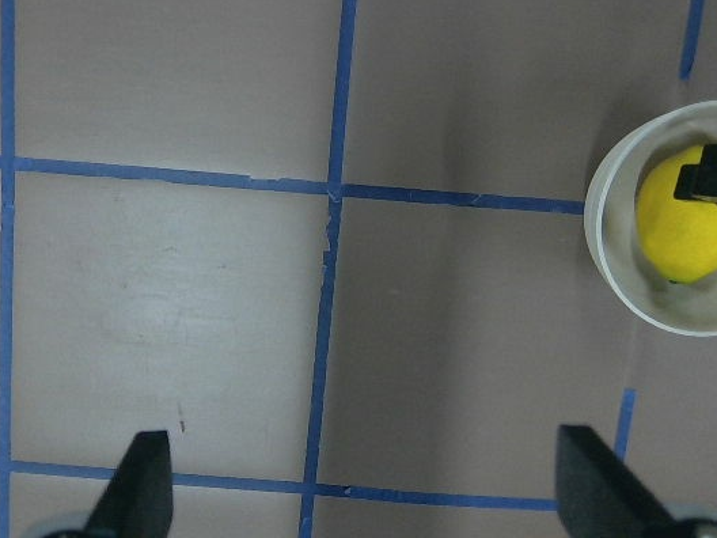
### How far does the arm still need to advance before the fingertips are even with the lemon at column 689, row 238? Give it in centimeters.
Something like 24.9 cm.

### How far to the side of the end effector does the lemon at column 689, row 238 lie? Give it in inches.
Estimate: 9.0 in right.

